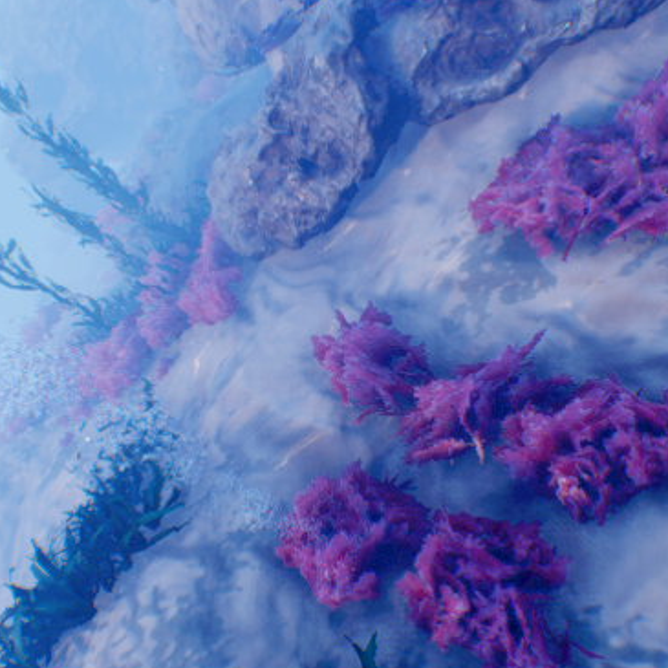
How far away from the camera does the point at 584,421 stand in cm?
463

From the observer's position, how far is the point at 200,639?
525 centimetres

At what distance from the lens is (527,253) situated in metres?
6.36

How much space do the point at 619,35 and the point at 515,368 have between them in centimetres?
406

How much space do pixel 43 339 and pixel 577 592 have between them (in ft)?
62.7

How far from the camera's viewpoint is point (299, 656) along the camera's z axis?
4.68m

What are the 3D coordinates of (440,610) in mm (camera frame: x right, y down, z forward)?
(800, 2126, 4502)

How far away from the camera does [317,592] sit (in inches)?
189

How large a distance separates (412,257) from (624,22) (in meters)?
3.39

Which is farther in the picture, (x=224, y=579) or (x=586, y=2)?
(x=586, y=2)

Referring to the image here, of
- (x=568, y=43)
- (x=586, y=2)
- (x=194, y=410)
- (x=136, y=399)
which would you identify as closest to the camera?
(x=586, y=2)

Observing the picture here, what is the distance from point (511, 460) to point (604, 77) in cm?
454

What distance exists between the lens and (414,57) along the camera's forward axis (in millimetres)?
7949

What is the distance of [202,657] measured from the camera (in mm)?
5075

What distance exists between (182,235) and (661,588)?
1102 centimetres

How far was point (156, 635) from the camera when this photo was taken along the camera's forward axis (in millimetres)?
5557

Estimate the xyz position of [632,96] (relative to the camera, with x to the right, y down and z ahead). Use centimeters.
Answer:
(294, -235, 605)

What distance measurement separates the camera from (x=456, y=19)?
24.9 ft

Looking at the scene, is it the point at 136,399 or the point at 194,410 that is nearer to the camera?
the point at 194,410

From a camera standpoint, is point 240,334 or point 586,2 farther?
point 240,334

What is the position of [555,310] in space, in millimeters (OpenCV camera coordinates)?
(2115, -218, 5785)

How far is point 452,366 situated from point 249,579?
9.71ft

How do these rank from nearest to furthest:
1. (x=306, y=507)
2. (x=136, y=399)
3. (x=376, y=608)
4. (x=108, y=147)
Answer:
(x=376, y=608) → (x=306, y=507) → (x=136, y=399) → (x=108, y=147)
